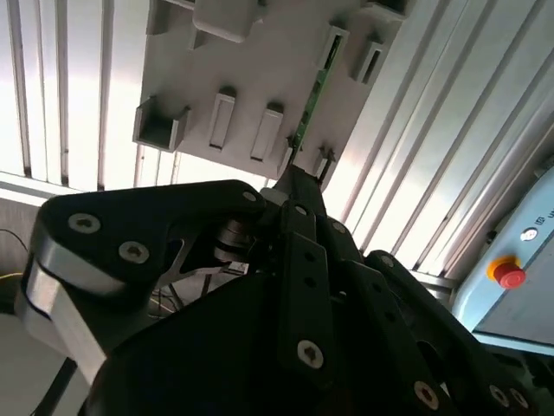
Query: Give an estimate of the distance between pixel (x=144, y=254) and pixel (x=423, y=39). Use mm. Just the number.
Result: 322
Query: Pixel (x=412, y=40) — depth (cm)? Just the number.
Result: 30.5
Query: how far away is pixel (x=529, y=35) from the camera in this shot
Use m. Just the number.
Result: 0.302
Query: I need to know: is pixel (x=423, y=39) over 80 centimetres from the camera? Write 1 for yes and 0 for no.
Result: 0
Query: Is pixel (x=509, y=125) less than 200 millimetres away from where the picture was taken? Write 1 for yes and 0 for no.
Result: 0
